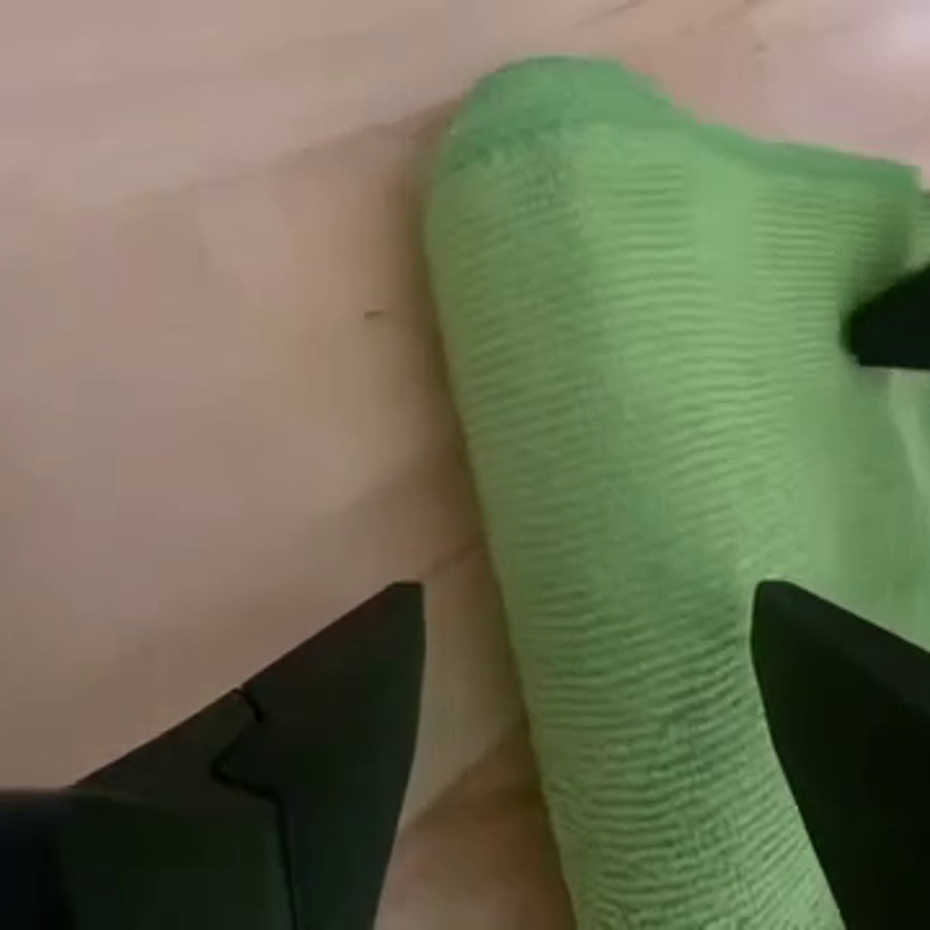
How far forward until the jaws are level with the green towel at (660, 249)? Approx. 3.1 cm
